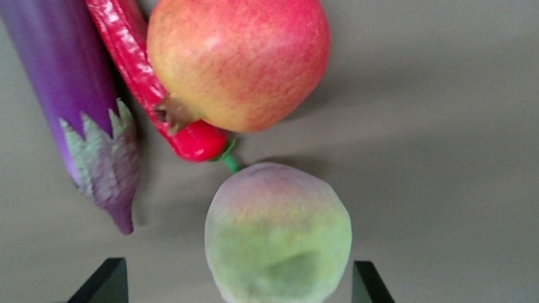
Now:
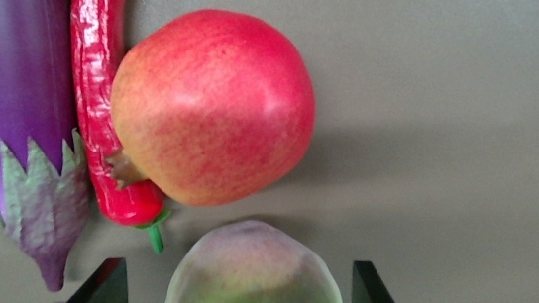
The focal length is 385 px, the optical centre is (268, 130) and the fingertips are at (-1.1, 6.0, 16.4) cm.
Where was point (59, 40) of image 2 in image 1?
[86, 25]
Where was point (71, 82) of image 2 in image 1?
[109, 59]
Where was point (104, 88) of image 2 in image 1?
[139, 56]
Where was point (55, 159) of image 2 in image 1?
[106, 126]
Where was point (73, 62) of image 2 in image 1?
[105, 42]
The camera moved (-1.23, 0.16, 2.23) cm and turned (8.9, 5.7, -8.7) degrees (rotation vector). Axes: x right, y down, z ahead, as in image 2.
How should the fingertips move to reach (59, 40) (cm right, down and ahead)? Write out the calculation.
Match in image 1: (86, 25)
Lens distortion: small
With the camera's turn undone = (86, 25) rotated by (-8.9, -5.7, 8.7) degrees = (59, 54)
Parallax in y = 54 - 40 = 14 px
Pixels from centre = 54 - 130 = -76 px
Depth = (focal length * move down - pixels from centre * move ahead) / parallax = (385 * 0.16 - (-76) * 2.23) / 14 = (61.6 - (-169.48)) / 14 = 231.08 / 14 = 16.5 cm
Right of the camera = (x - centre x) * depth / focal length = (59 - 268) * 16.5 / 385 = -9.0 cm
Down from the camera = (y - centre y) * depth / focal length = (40 - 130) * 16.5 / 385 = -3.9 cm
Offset = (right, down, depth) - fingertips = (-9.0, -3.9, 16.5) - (-1.1, 6.0, 16.4) = (-7.9, -9.9, 0.1) cm
Between the fingers? no
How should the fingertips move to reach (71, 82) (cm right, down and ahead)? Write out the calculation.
Match in image 1: (109, 59)
Lens distortion: small
With the camera's turn undone = (109, 59) rotated by (-8.9, -5.7, 8.7) degrees = (75, 91)
Parallax in y = 91 - 82 = 9 px, too small to triangulate
Depth by eye: about 16.8 cm
Right of the camera = (x - centre x) * depth / focal length = (71 - 268) * 16.8 / 385 = -8.6 cm
Down from the camera = (y - centre y) * depth / focal length = (82 - 130) * 16.8 / 385 = -2.1 cm
Offset = (right, down, depth) - fingertips = (-8.6, -2.1, 16.8) - (-1.1, 6.0, 16.4) = (-7.5, -8.1, 0.4) cm
Between the fingers? no
